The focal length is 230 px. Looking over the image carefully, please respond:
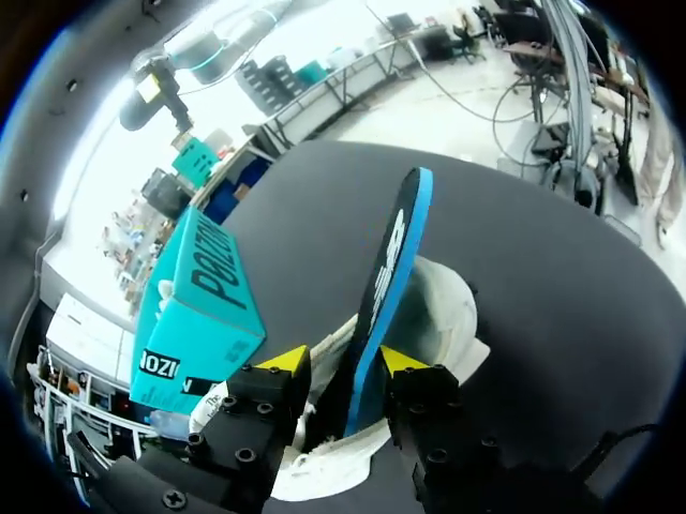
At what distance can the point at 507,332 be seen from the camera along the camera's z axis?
0.520 ft

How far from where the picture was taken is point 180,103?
0.214 metres

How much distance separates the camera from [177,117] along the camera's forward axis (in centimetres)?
21.9

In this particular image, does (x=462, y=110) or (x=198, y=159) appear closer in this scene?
(x=462, y=110)

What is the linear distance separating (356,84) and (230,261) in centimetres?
357.3

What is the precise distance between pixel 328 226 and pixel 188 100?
2.979 metres

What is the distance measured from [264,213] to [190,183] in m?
2.360

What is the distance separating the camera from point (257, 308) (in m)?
0.365

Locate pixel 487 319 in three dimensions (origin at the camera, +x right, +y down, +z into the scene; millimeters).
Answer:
(133, 53, 176)

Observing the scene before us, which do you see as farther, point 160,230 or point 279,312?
point 160,230

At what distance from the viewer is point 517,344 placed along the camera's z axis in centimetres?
14.7

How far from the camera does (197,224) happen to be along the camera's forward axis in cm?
42.9

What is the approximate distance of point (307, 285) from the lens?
0.328 m

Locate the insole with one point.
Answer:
(388, 268)

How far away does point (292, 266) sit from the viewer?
0.372 metres

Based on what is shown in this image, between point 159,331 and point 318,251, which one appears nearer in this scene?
point 159,331

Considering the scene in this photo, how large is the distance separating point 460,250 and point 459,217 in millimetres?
46

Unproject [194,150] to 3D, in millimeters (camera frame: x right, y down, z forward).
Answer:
(-1659, -1245, 1882)
